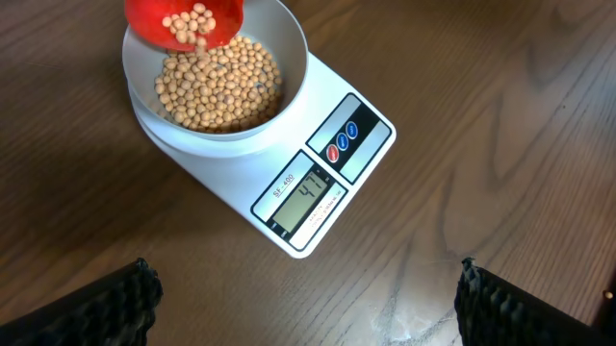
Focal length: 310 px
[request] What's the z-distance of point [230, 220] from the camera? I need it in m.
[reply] 0.265
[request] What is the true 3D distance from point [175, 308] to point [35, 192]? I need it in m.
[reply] 0.145
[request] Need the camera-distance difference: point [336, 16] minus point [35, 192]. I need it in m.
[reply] 0.088
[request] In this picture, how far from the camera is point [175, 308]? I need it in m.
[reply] 0.242
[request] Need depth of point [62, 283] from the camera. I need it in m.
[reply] 0.233
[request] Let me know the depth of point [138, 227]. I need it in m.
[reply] 0.252
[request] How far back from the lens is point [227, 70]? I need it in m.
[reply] 0.244
